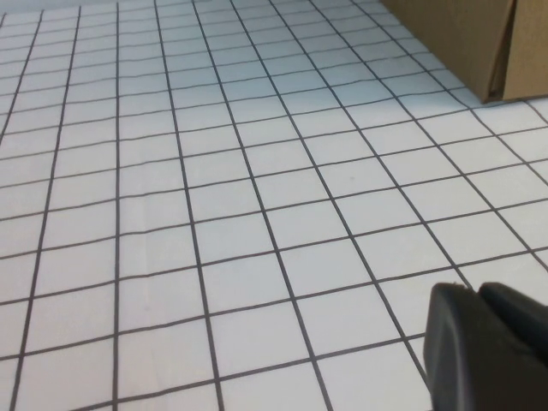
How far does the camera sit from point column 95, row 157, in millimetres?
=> roughly 391mm
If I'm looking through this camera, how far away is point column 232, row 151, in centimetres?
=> roughly 39.1cm
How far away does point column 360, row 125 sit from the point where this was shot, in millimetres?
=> roughly 409mm
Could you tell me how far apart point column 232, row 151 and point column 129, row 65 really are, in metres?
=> roughly 0.186m
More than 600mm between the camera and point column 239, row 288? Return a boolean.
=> false
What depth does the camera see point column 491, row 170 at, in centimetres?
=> roughly 35.9cm
